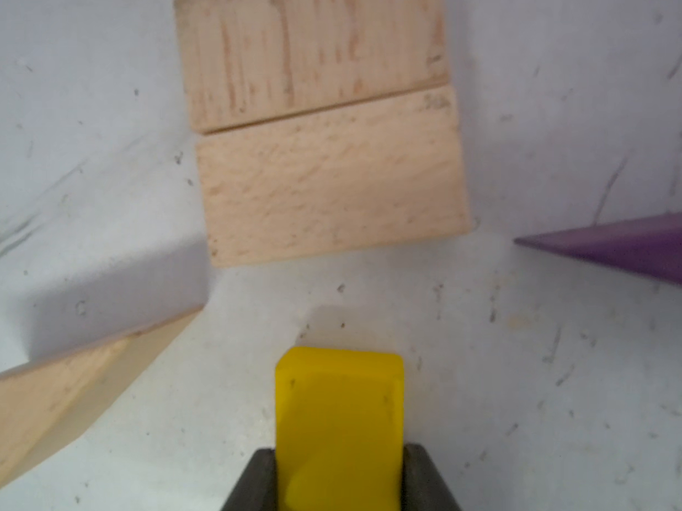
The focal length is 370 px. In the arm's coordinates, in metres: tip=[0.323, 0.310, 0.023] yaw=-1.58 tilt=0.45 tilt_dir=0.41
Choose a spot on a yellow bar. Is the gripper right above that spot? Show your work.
Yellow bar: at (340, 391)
Where the gripper would land: (338, 469)
Gap right in the image ≈ 0.003 m
Gap up in the image ≈ 0.023 m
Image right, in the arm's axes = (cos(yaw), sin(yaw)) = (cos(-1.58), sin(-1.58)) = (-0.009, -1.000)
Image up, in the arm's axes = (-sin(yaw), cos(yaw)) = (1.000, -0.009)
Move = gap right · image right + gap up · image up = 0.003 · (-0.009, -1.000) + 0.023 · (1.000, -0.009) = (0.023, -0.003) m
New position = tip + move = (0.323, 0.310) + (0.023, -0.003) = (0.346, 0.307) m
Length of the move = √(0.023² + (-0.003)²) = 0.023 m
Lined up (within 0.02 m)? 0.023 ≥ 0.02, so no
